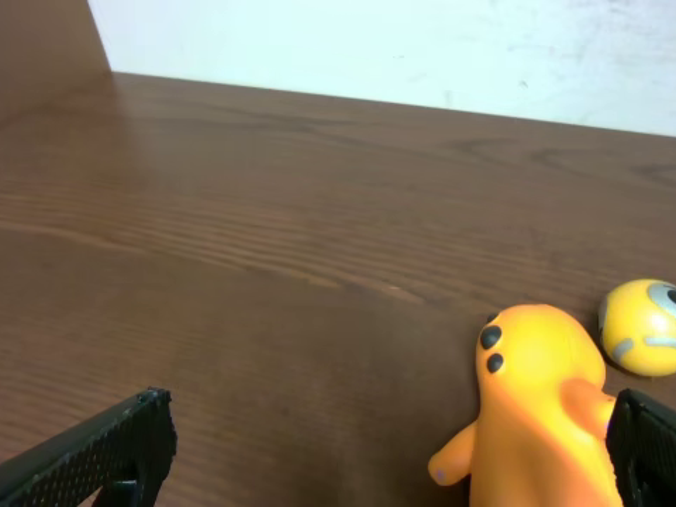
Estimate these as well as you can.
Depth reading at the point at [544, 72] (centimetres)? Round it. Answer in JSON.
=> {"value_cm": 52}
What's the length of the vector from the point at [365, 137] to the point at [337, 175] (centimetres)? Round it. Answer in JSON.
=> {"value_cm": 9}
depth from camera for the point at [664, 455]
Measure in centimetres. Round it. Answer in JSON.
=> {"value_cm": 8}
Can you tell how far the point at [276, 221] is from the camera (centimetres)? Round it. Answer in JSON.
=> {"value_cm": 40}
